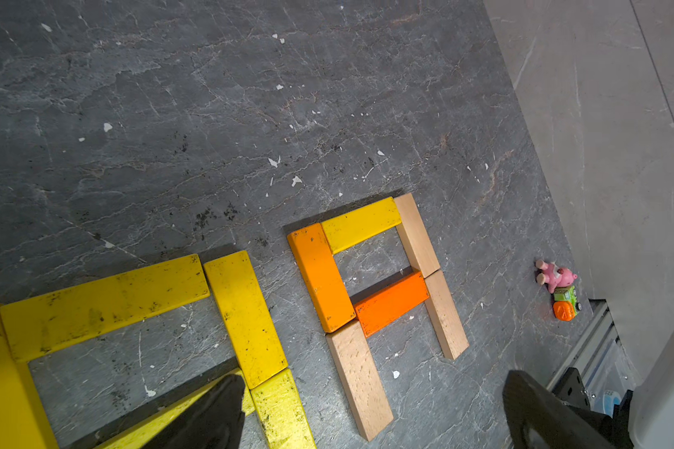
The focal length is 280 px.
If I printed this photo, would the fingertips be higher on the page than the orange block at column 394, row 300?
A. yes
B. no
B. no
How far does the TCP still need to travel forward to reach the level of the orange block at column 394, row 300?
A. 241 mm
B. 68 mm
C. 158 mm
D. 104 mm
C. 158 mm
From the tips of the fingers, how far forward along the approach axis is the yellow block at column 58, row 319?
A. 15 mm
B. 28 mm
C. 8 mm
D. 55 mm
D. 55 mm
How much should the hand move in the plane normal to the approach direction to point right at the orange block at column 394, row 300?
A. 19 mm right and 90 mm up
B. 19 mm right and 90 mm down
B. 19 mm right and 90 mm down
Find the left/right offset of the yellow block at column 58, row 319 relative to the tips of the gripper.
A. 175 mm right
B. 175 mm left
B. 175 mm left
